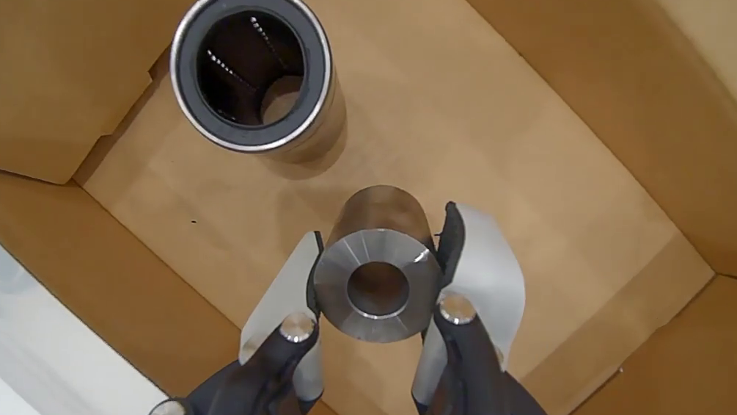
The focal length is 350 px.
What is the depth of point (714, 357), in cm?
14.8
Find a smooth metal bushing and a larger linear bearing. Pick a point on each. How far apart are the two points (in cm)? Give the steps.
Smooth metal bushing: at (378, 295), depth ≈ 10.5 cm
Larger linear bearing: at (252, 75), depth ≈ 14.4 cm
Gap in the image plane ≈ 9.7 cm
Depth gap = 14.4 - 10.5 = 3.9 cm
Total distance = sqrt(gap in the image plane^2 + depth gap^2) = sqrt(9.7^2 + 3.9^2) = 10.5 cm
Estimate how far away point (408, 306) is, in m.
0.104
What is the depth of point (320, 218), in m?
0.180
